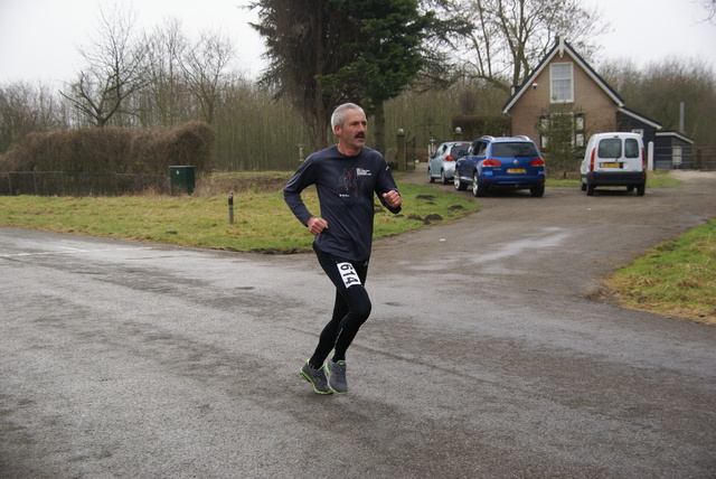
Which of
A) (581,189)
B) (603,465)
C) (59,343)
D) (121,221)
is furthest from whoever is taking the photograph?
(581,189)

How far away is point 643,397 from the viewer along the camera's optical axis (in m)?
4.70

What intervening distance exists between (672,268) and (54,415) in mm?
8359

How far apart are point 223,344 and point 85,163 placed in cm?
2794

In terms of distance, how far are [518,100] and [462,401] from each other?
130 feet

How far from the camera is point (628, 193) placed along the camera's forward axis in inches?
962

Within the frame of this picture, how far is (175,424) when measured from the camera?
4246 mm

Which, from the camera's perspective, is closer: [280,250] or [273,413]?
[273,413]

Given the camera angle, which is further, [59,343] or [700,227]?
[700,227]

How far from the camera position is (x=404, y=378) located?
516 cm

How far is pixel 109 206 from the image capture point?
24.8m

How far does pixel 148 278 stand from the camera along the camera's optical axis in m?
10.2

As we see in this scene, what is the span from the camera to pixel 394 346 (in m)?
6.17

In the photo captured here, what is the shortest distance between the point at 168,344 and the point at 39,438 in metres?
2.21

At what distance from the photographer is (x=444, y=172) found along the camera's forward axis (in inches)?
1172

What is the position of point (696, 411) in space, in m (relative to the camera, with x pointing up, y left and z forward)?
(-1.06, -2.10, 4.41)

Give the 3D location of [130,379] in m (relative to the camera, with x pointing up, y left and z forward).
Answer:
(-1.02, 1.65, 5.17)

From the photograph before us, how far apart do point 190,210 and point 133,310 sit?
14.5 metres

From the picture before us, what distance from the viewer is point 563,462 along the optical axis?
364 centimetres

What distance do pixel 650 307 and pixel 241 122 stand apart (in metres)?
45.2

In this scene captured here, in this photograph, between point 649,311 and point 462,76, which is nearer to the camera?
point 649,311

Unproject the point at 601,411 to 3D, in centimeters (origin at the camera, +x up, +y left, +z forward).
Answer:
(-107, -151, 443)

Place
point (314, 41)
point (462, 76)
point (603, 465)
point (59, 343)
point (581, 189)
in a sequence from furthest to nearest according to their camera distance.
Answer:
point (462, 76)
point (314, 41)
point (581, 189)
point (59, 343)
point (603, 465)
